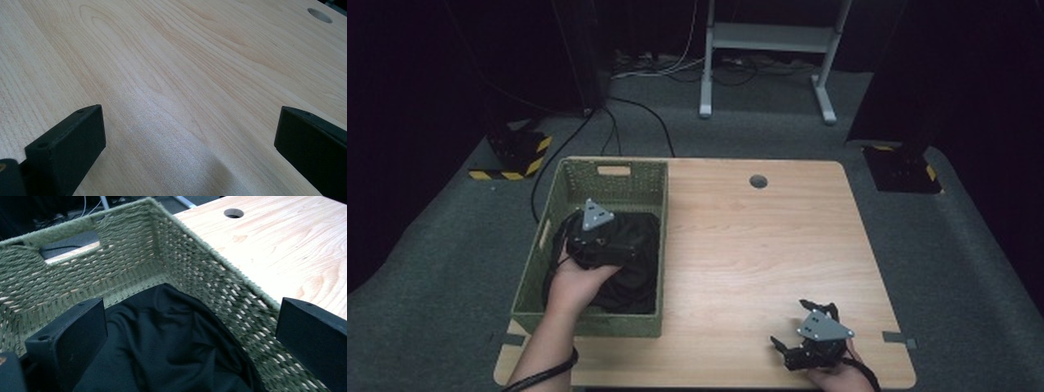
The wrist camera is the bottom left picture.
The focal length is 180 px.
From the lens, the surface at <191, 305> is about 13.1 in away.
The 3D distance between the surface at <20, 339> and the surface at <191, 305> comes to 11.1 in.
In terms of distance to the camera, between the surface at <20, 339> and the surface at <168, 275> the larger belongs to the surface at <168, 275>.
